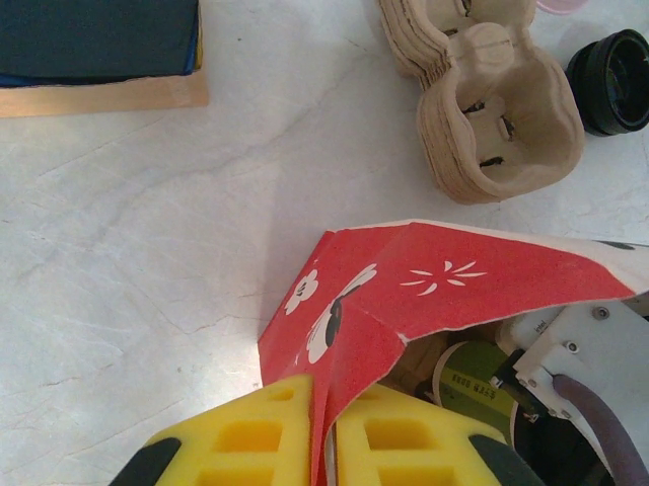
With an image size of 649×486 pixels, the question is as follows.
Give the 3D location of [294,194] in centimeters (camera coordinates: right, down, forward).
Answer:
(-2.0, -4.1, 33.4)

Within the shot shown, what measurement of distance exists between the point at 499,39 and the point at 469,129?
73mm

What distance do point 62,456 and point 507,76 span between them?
43.5 cm

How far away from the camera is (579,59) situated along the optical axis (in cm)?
36.3

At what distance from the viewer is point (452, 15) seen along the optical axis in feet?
1.056

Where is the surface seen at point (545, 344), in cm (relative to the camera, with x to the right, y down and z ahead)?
(9.1, 4.0, 15.9)

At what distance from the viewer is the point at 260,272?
32.4cm

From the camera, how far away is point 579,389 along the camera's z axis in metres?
0.146

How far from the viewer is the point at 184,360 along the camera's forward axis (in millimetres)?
309

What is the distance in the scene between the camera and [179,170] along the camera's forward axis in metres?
0.316

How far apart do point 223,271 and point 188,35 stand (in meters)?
0.172

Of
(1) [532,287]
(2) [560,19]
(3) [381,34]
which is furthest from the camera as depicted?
(2) [560,19]

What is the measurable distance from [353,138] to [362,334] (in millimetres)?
286

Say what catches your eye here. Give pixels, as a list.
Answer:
- red gift bag [446,273]

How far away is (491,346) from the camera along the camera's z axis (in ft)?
0.877

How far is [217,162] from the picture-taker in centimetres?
32.2

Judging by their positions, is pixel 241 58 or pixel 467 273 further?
pixel 241 58

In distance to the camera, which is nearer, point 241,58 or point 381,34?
point 241,58
